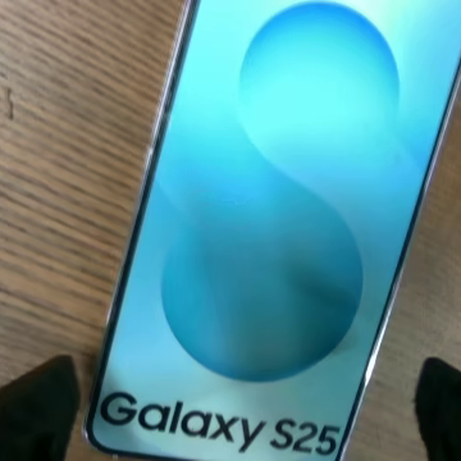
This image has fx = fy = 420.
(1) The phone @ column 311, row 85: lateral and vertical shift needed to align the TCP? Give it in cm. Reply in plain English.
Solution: Shift 1.5cm to the right and 6.0cm up.
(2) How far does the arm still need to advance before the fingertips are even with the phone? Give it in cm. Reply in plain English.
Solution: Roughly 3.7cm.
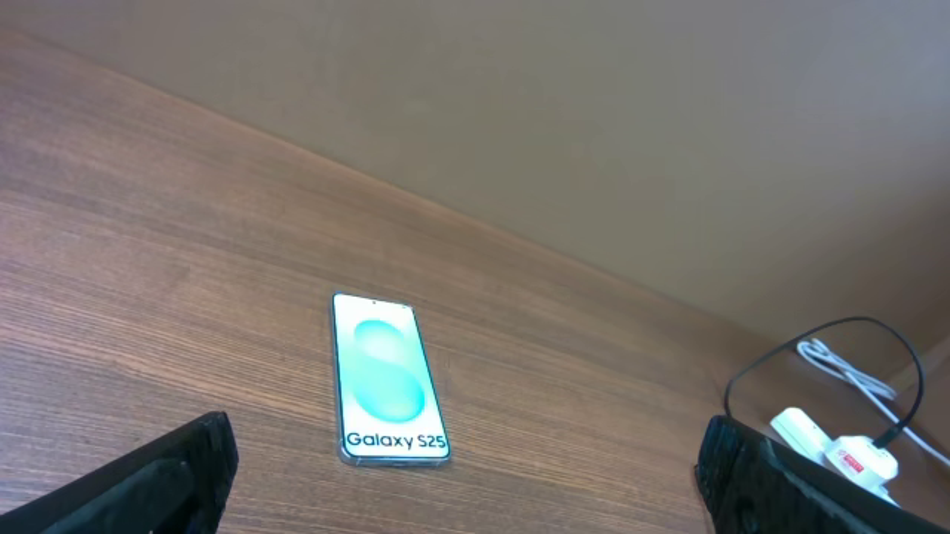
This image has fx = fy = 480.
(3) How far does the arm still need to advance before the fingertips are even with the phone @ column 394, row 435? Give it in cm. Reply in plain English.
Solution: Roughly 15.0cm.
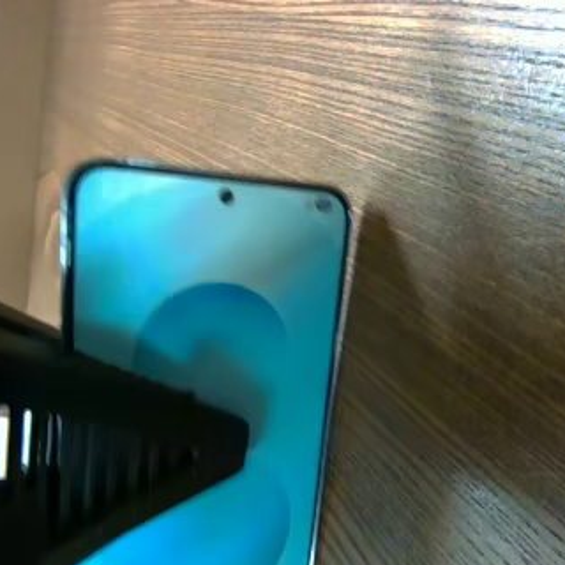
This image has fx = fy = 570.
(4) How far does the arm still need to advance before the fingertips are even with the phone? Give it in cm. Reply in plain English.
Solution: Roughly 5.5cm.
